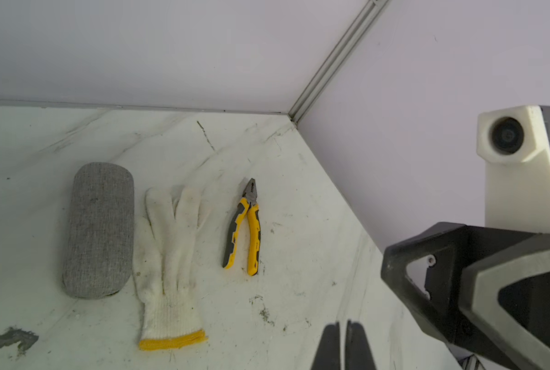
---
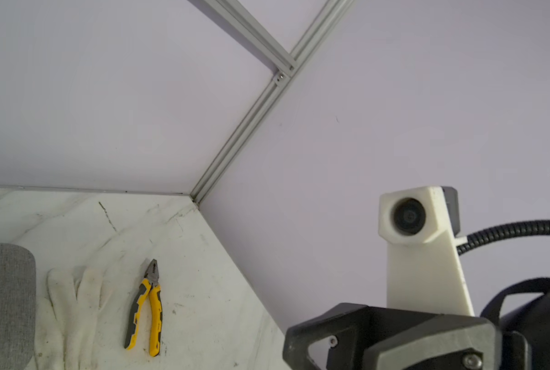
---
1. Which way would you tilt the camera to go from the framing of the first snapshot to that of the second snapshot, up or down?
up
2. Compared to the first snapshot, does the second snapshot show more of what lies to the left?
no
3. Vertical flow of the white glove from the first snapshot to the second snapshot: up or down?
down
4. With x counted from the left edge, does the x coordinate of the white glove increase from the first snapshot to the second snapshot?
no
